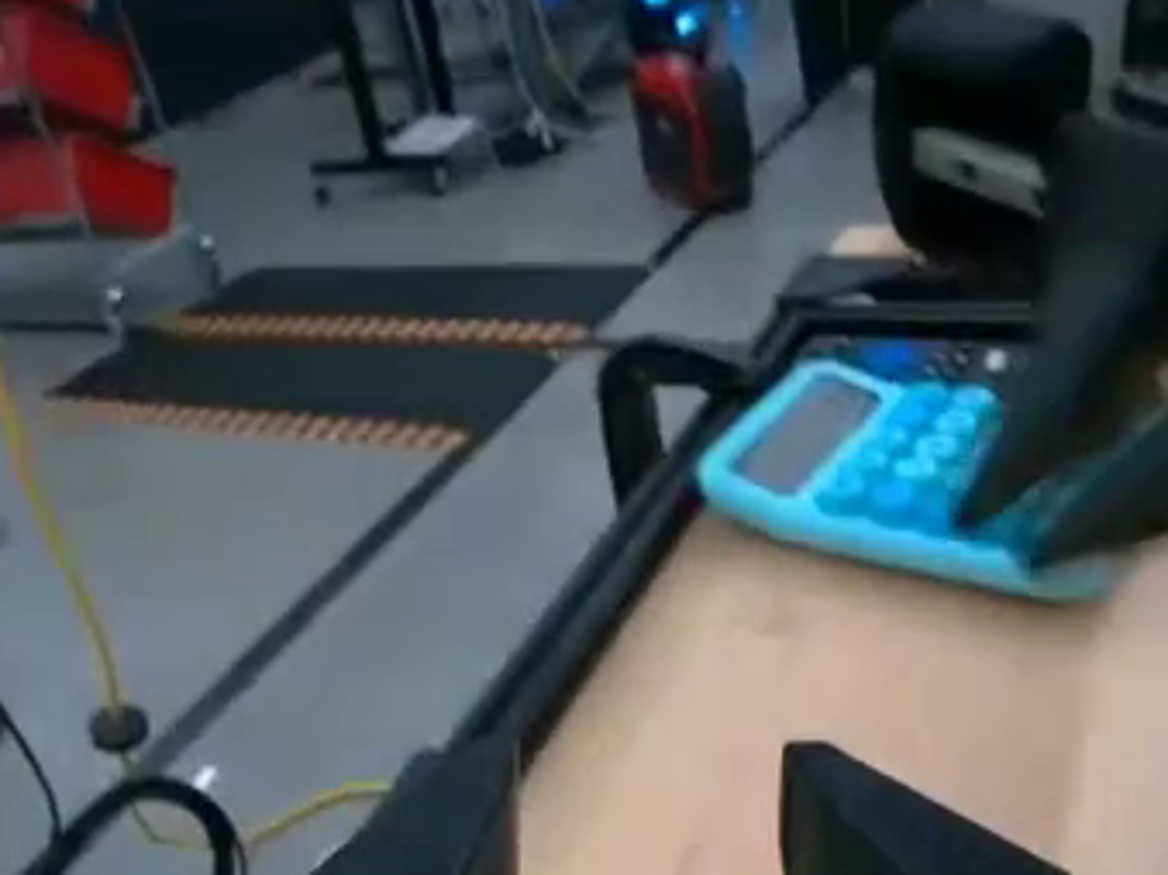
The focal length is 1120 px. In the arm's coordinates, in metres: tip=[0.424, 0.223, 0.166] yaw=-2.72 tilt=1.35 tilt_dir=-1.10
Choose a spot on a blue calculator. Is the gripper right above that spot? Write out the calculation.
Blue calculator: at (890, 463)
Where the gripper would land: below the image
Error right in the image ≈ 0.084 m
Error up in the image ≈ 0.301 m
Image right, in the arm's axes = (cos(yaw), sin(yaw)) = (cos(-2.72), sin(-2.72)) = (-0.912, -0.409)
Image up, in the arm's axes = (-sin(yaw), cos(yaw)) = (0.409, -0.912)
Move = error right · image right + error up · image up = 0.084 · (-0.912, -0.409) + 0.301 · (0.409, -0.912) = (0.047, -0.309) m
Target = tip + move = (0.424, 0.223) + (0.047, -0.309) = (0.471, -0.086) m
Distance to move = √(0.047² + (-0.309)²) = 0.313 m
Lined up (within 0.02 m)? 0.313 ≥ 0.02, so no
